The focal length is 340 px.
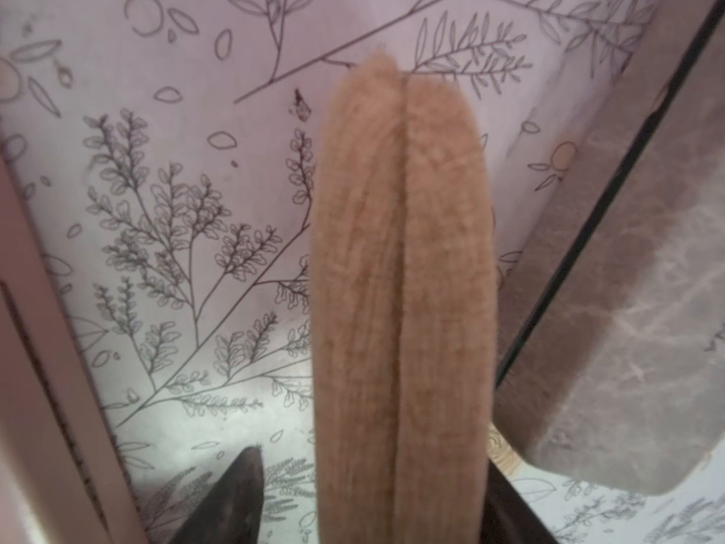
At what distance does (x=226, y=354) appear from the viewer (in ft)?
0.335

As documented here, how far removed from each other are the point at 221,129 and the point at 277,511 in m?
0.125

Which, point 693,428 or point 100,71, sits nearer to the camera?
point 100,71

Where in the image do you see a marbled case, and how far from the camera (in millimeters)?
(693, 267), 81 millimeters

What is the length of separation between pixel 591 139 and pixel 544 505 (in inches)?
5.71

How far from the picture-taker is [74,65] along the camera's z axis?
0.073 metres

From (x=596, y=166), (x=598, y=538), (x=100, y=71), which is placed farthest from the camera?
(x=598, y=538)

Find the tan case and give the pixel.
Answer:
(404, 293)

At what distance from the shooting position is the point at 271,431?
0.115 m

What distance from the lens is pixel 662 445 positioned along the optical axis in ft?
0.333

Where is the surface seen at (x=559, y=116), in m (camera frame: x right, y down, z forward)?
(0.055, -0.040, 0.097)

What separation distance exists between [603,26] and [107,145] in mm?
127

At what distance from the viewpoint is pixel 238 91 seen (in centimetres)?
8.2

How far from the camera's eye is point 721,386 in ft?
0.317

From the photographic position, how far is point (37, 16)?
0.069 m

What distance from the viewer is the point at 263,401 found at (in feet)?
0.363

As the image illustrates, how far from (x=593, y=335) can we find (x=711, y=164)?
4.2cm

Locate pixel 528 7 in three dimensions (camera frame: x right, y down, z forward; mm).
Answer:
(41, -61, 86)
